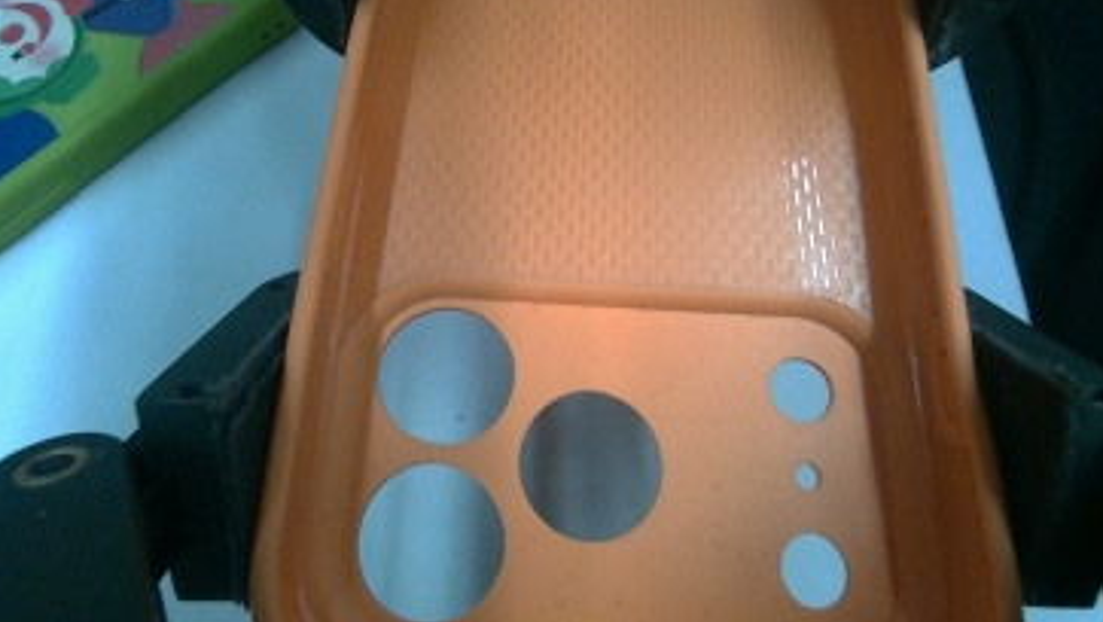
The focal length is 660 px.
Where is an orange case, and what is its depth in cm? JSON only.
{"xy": [632, 172], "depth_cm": 7.6}
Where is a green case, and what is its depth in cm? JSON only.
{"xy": [89, 4], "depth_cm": 15.5}
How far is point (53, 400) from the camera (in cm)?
13.5
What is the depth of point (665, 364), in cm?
6.8
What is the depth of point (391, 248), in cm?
7.3
